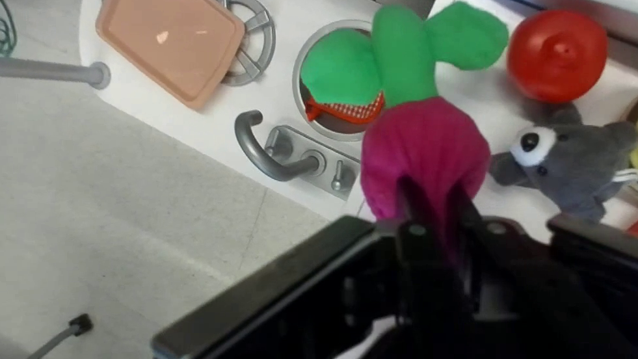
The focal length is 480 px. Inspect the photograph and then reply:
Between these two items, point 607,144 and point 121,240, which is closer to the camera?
point 607,144

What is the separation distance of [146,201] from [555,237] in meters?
1.352

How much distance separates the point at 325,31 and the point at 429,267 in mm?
598

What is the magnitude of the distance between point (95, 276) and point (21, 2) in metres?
0.813

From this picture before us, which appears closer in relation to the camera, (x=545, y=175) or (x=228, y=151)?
(x=545, y=175)

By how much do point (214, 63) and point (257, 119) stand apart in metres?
0.148

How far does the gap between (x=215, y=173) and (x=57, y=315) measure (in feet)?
2.343

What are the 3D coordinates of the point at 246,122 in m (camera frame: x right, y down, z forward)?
(-0.083, -0.066, 0.557)

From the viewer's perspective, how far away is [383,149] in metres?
0.162

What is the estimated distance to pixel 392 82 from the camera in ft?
0.583

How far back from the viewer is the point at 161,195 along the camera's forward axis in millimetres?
1341

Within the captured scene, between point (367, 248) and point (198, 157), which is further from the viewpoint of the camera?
point (198, 157)

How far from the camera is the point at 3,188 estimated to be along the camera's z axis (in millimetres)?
1518

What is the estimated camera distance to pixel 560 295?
0.091m

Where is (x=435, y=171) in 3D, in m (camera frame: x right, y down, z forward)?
(0.039, -0.003, 0.156)

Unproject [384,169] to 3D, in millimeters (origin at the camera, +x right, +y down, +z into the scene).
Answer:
(22, -3, 161)

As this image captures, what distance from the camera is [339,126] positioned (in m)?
0.685

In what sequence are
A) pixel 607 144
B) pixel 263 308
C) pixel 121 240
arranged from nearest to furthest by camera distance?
pixel 263 308
pixel 607 144
pixel 121 240

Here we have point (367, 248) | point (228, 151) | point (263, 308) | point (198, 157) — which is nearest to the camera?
point (263, 308)

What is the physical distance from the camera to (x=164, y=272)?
137.6cm

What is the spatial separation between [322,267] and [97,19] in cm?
76.1

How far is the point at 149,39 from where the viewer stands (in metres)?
0.721

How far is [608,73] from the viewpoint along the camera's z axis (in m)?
0.223
